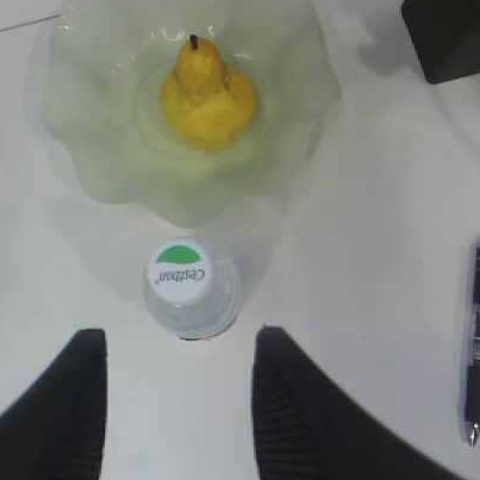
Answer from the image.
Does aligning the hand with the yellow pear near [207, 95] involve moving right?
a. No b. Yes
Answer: b. Yes
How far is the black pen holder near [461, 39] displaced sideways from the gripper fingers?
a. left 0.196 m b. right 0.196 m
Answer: b. right 0.196 m
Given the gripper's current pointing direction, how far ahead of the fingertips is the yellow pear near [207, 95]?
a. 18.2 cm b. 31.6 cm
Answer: b. 31.6 cm
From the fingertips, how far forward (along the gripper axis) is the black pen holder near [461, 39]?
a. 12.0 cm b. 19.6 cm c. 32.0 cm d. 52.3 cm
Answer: c. 32.0 cm
